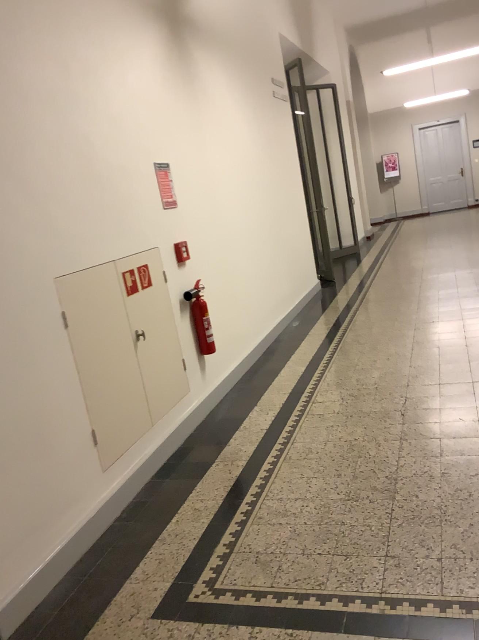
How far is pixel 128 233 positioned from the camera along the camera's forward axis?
11.2ft

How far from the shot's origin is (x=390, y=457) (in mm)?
2953

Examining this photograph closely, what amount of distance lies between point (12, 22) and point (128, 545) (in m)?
2.41

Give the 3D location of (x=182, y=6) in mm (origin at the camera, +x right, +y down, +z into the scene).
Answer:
(-451, -2487, 4542)

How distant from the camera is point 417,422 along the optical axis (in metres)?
3.29

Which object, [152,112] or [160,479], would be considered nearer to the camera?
[160,479]

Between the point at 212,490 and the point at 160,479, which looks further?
the point at 160,479

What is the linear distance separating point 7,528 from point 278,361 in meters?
3.01

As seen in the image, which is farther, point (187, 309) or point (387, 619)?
point (187, 309)

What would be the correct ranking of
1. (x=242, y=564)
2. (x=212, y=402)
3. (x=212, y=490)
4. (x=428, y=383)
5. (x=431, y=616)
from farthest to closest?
(x=212, y=402), (x=428, y=383), (x=212, y=490), (x=242, y=564), (x=431, y=616)

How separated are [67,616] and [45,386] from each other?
0.91m

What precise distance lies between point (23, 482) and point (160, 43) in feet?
10.3

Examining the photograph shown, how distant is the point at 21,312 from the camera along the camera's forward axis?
2465 millimetres

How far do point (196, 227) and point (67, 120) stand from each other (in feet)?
5.21

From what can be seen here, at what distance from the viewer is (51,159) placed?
277 cm

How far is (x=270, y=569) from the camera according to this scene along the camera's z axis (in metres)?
2.27

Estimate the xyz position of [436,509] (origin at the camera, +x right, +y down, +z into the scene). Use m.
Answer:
(0.82, 0.79, 2.44)

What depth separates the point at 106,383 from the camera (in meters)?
3.04

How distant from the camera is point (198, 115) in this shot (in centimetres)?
464

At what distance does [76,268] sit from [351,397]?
1981 mm

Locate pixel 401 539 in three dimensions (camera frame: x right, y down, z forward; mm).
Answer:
(632, 857, 2295)

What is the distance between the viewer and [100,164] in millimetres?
3186

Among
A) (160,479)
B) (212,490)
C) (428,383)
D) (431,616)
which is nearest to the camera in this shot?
(431,616)
